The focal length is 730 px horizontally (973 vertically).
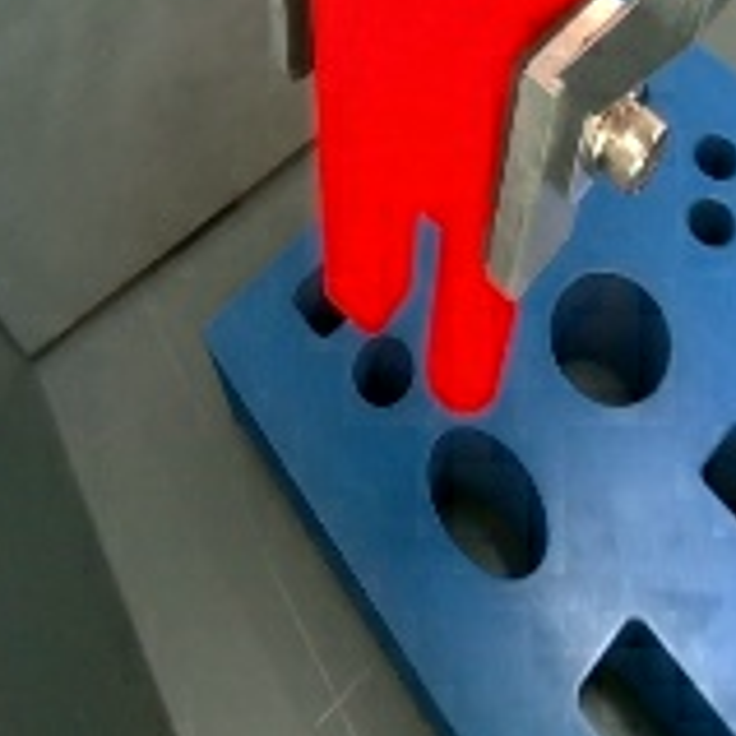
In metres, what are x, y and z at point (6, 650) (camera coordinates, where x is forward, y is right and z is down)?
(0.220, -0.107, 0.063)

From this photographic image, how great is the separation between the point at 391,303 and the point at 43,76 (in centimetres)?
21.9

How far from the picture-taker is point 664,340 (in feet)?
0.87

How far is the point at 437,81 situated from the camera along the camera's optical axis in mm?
124

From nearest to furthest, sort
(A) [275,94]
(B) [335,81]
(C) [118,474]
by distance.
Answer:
1. (B) [335,81]
2. (C) [118,474]
3. (A) [275,94]

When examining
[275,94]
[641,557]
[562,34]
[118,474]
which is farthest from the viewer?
[275,94]

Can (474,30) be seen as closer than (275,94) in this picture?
Yes

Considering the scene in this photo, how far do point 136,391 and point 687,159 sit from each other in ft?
0.81

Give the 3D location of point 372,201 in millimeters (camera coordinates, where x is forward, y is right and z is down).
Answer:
(157, 1, -27)

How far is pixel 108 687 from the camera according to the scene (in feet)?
0.84

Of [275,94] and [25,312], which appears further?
[275,94]

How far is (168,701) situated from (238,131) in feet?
0.64

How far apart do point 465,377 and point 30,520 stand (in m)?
0.18

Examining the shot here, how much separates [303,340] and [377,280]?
102 millimetres

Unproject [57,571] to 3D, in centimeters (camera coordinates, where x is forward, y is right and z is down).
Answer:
(26.5, -11.1, 5.5)

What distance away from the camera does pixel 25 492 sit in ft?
0.90

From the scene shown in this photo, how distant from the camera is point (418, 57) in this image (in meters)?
0.12

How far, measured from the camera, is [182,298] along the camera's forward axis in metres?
0.35

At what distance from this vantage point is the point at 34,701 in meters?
0.22

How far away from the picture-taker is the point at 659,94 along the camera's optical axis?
30.5 centimetres

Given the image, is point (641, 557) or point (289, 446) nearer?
point (641, 557)

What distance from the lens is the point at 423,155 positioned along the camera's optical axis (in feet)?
0.45

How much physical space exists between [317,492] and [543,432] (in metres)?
0.08
